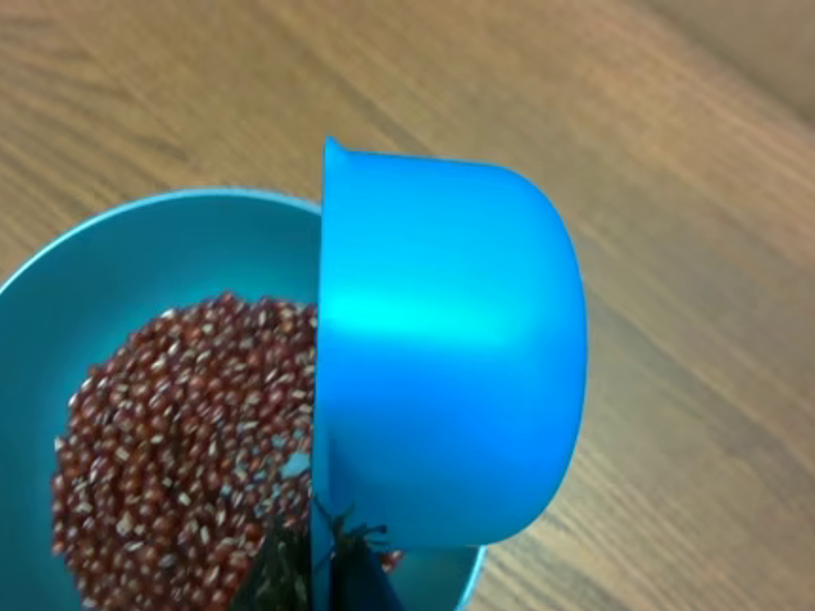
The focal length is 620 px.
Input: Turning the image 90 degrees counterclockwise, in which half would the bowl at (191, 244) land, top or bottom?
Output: Bottom
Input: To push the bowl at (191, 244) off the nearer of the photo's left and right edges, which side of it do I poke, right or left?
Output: Right
